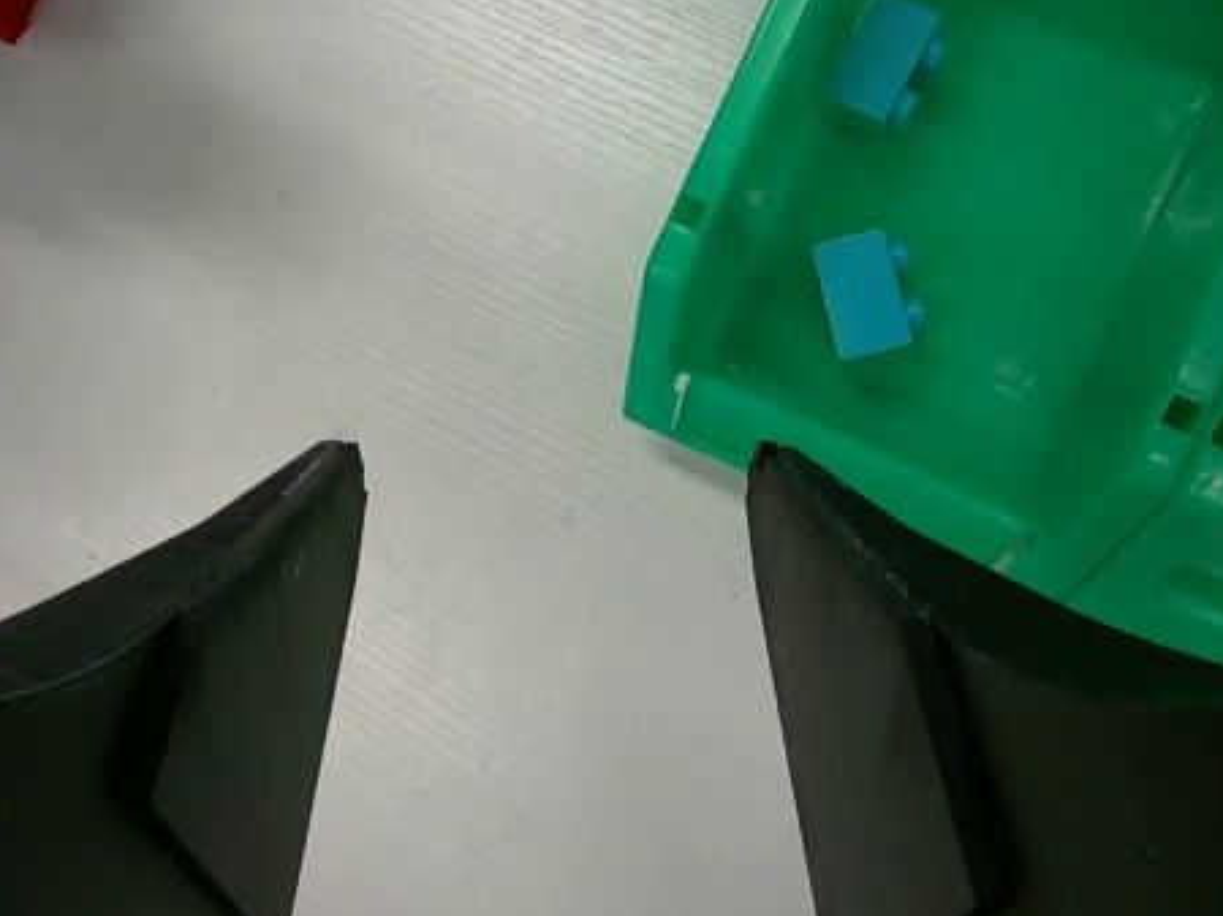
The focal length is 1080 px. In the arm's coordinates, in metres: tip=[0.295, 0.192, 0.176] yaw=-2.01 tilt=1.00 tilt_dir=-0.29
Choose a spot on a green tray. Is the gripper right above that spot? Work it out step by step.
Green tray: pixel (702, 381)
Going straight down, the gripper lands at: (696, 456)
Offset right in the picture ~ 0.008 m
Offset up in the picture ~ 0.019 m
Picture right, in the arm's axes = (cos(yaw), sin(yaw)) = (cos(-2.01), sin(-2.01)) = (-0.425, -0.905)
Picture up, in the arm's axes = (-sin(yaw), cos(yaw)) = (0.905, -0.425)
Move = offset right * picture right + offset up * picture up = 0.008 * (-0.425, -0.905) + 0.019 * (0.905, -0.425) = (0.014, -0.015) m
Target = tip + move = (0.295, 0.192) + (0.014, -0.015) = (0.309, 0.177) m
Length of the move = sqrt(0.014**2 + (-0.015)**2) = 0.021 m
Lined up (within 0.02 m)? 0.021 >= 0.02, so no
